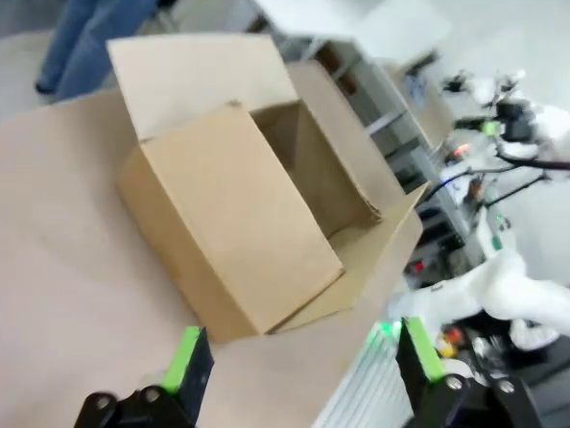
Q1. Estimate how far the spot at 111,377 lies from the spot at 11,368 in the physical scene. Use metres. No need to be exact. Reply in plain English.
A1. The segment joining the spot at 11,368 and the spot at 111,377 has a length of 0.12m.

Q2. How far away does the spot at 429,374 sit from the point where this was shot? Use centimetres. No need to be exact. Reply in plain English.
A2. Looking through the camera, the spot at 429,374 is about 10cm away.

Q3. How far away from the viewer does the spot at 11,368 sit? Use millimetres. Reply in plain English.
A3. The spot at 11,368 appears at a camera distance of 252mm.

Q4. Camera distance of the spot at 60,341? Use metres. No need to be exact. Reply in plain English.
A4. The distance between the lens and the spot at 60,341 is 0.30m.

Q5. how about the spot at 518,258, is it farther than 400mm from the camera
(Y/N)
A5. Y

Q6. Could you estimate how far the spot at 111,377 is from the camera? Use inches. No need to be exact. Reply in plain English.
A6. Relative to the camera, the spot at 111,377 sits at a depth of 13in.

